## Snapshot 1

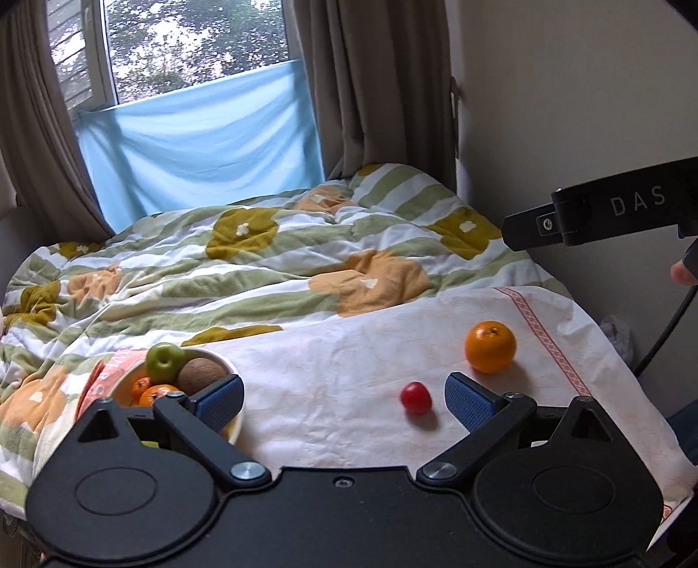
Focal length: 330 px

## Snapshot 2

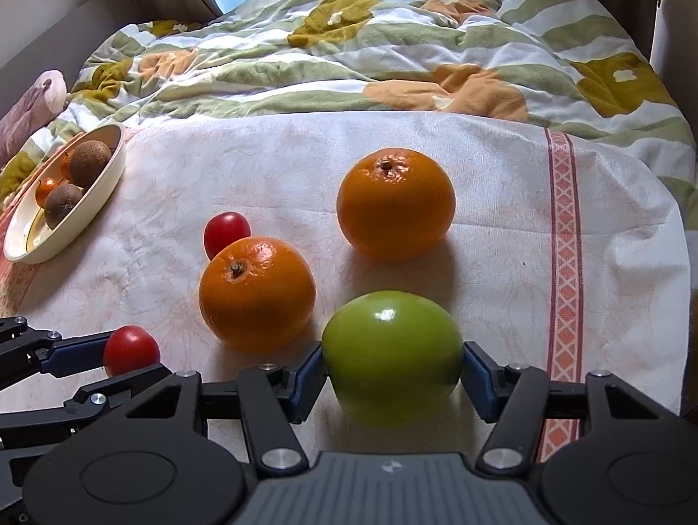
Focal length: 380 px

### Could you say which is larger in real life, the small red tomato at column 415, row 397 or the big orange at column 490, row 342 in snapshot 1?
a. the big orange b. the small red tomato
a.

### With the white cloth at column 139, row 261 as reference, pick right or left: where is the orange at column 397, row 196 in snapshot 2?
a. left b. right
b.

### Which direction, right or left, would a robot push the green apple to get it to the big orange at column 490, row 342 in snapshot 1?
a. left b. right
b.

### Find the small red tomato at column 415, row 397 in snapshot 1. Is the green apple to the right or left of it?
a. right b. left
b.

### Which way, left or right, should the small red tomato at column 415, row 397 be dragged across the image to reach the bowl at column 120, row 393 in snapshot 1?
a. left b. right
a.

